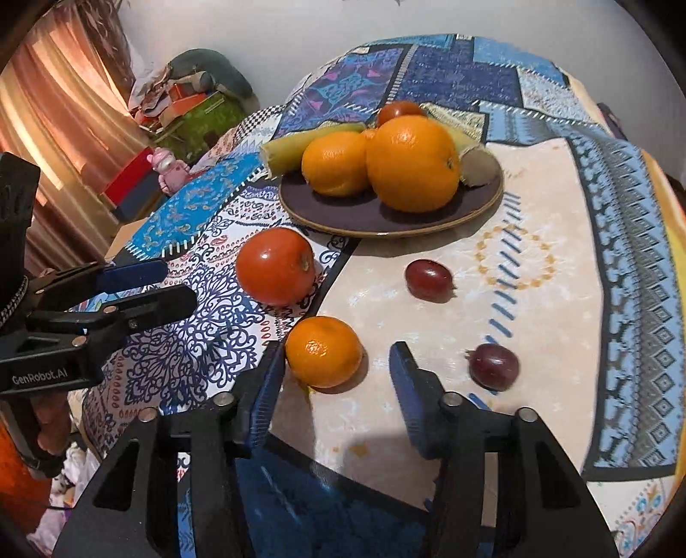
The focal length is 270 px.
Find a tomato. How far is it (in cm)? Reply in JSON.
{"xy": [275, 262], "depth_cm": 13.7}
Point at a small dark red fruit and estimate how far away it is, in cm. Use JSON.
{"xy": [494, 365], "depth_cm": 9.4}
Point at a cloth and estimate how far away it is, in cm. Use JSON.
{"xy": [353, 491], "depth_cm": 8.7}
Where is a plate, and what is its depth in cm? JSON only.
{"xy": [360, 216], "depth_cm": 19.0}
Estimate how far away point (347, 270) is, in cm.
16.7
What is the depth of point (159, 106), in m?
1.075
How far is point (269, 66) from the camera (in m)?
1.105
